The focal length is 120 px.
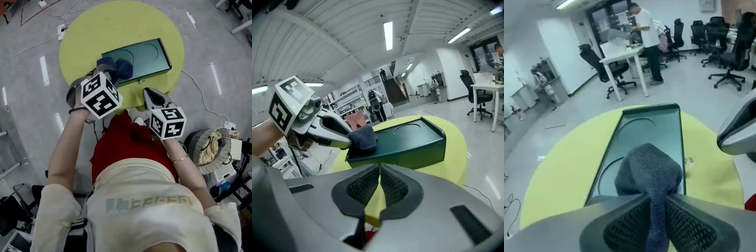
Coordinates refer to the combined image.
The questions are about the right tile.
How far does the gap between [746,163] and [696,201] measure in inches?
46.65

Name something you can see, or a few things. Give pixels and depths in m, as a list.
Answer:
- box (649,133): 0.232 m
- cloth (649,172): 0.098 m

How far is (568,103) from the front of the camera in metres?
3.187

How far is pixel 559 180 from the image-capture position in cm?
32.8

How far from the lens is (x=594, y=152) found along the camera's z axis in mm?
362

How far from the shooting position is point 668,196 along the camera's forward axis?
0.275 feet

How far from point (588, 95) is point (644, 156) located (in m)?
3.301

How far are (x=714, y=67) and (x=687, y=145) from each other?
3.183 meters

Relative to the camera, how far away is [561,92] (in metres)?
3.406

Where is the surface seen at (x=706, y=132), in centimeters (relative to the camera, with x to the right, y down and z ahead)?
(18.7, 1.4, 26.0)

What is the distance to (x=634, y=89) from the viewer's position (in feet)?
8.025

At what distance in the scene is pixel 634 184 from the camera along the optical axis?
0.102m

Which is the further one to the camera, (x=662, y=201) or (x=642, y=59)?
(x=642, y=59)

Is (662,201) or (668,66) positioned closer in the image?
(662,201)

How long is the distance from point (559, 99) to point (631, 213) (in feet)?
12.967

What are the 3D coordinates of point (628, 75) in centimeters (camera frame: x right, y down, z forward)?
(-7.2, -139.3, 323.9)

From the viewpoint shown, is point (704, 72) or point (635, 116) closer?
point (635, 116)

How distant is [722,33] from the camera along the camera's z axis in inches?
71.87
